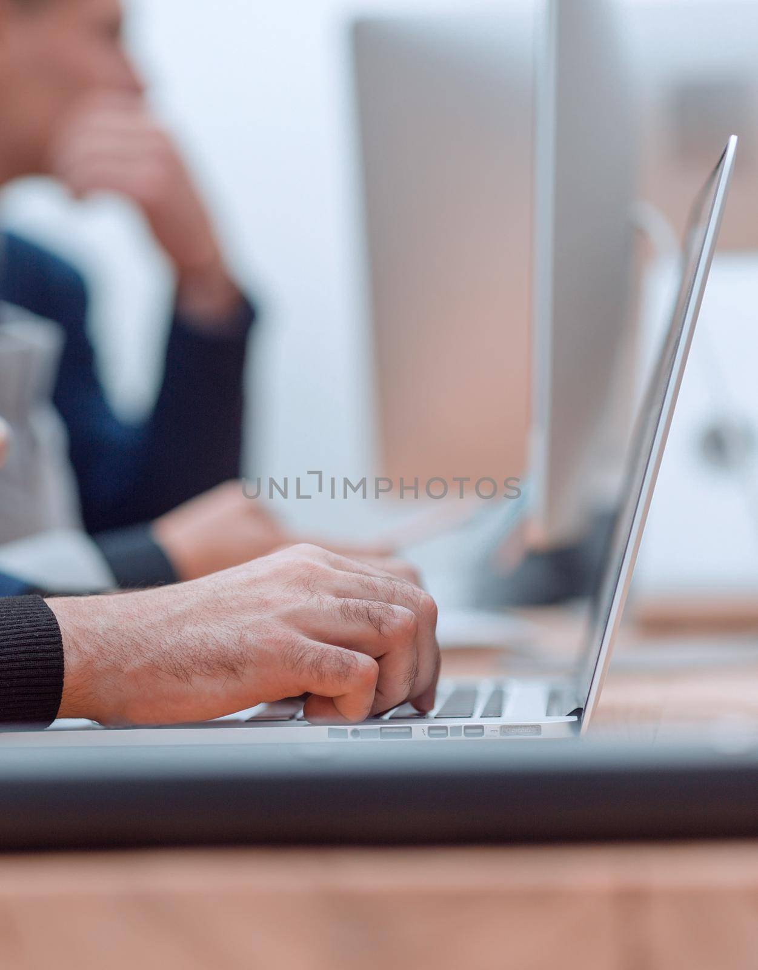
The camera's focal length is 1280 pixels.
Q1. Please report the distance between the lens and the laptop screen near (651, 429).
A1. 57.9 centimeters

